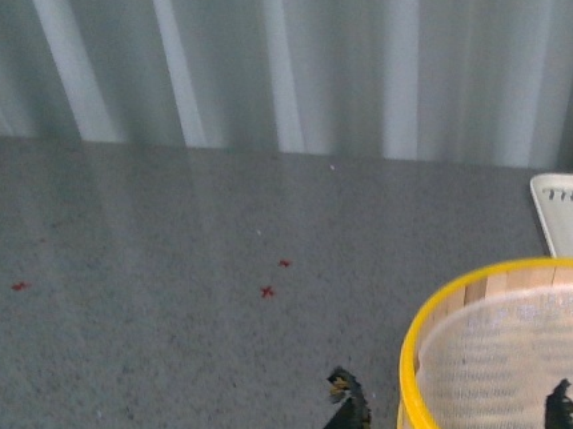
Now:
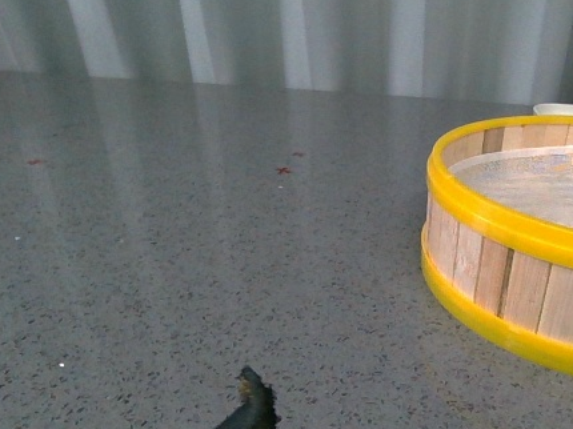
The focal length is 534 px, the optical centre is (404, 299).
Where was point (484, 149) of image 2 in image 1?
[466, 302]
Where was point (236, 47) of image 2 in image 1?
[227, 112]
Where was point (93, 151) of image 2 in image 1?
[79, 264]
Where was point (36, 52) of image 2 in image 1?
[29, 118]
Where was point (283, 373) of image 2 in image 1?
out of view
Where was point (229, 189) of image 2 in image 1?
[212, 324]
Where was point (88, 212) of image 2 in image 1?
[68, 367]
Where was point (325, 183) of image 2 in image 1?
[309, 310]
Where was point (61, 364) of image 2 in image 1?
out of view
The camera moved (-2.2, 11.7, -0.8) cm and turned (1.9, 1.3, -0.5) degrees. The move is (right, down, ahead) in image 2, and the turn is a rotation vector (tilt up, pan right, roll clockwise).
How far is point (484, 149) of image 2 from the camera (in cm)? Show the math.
Match in image 1: (466, 302)
Lens distortion: small
Without the rotation = (466, 302) rotated by (-1.9, -1.3, 0.5) degrees = (454, 320)
Disparity in y = 320 - 149 = 171 px
Pixels from centre = 320 - 299 = 21 px
Depth = (focal length · move down - pixels from centre · move ahead) / disparity = (534 · 11.7 - 21 · (-0.8)) / 171 = (6247.8 - (-16.8)) / 171 = 6264.6 / 171 = 36.6 cm
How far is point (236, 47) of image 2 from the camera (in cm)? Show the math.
Match in image 1: (227, 112)
Lens distortion: small
Without the rotation = (227, 112) rotated by (-1.9, -1.3, 0.5) degrees = (217, 129)
Disparity in y = 129 - 47 = 82 px
Pixels from centre = 129 - 299 = -170 px
Depth = (focal length · move down - pixels from centre · move ahead) / disparity = (534 · 11.7 - (-170) · (-0.8)) / 82 = (6247.8 - 136) / 82 = 6111.8 / 82 = 74.5 cm
